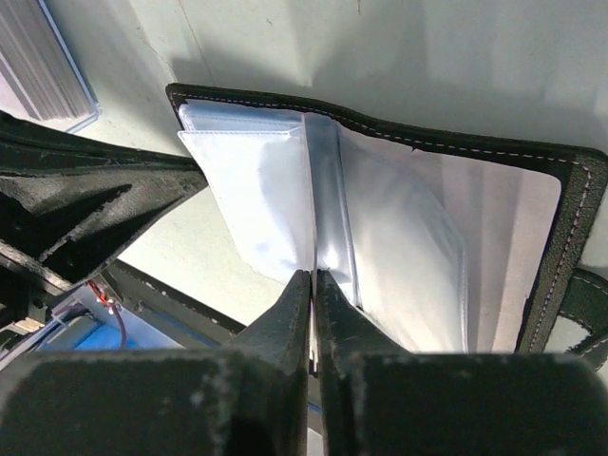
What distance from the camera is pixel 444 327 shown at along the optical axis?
0.518 feet

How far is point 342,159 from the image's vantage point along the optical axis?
0.142m

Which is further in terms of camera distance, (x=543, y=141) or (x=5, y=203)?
(x=5, y=203)

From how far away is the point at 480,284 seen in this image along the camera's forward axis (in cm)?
13.7

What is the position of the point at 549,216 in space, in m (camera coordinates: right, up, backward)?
(0.065, 0.003, -0.106)

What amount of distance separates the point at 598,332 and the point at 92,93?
257mm

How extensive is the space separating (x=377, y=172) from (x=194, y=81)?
0.286 ft

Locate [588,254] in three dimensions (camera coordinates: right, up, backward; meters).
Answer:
(0.079, -0.007, -0.111)

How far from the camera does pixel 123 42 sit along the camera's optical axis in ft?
0.596

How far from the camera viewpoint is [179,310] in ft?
1.363

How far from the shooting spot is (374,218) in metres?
0.149

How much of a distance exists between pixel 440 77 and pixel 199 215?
0.174 metres

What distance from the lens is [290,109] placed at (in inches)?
5.56

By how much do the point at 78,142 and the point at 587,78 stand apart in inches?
7.32

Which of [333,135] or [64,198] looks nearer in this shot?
[333,135]

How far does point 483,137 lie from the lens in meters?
0.108

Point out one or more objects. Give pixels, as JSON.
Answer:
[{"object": "clear box", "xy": [8, 52]}]

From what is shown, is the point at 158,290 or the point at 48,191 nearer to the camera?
the point at 48,191
